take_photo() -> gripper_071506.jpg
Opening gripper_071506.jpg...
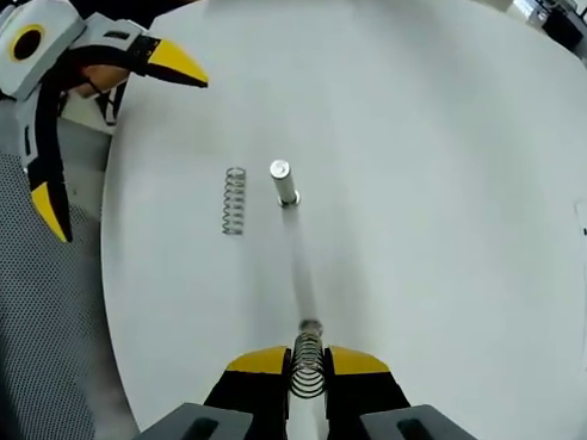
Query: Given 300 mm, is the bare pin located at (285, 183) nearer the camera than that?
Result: Yes
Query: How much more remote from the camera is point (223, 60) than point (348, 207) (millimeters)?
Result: 50 mm.
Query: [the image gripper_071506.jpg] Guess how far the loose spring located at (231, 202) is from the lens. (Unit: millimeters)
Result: Roughly 198 mm.
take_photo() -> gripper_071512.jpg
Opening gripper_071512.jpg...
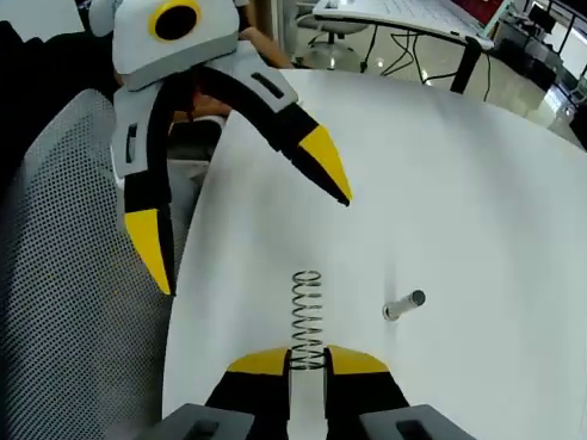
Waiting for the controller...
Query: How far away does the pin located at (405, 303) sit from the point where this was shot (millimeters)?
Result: Maybe 161 mm.
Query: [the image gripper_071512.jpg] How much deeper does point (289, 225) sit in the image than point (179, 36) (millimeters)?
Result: Around 146 mm deeper.
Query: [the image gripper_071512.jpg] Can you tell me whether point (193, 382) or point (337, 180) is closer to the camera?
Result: It looks like point (337, 180) is nearer.
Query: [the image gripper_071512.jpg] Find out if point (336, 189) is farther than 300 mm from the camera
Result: No
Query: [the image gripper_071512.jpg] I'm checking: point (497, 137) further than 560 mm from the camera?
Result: No
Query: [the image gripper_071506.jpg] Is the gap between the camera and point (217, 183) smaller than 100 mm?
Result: No
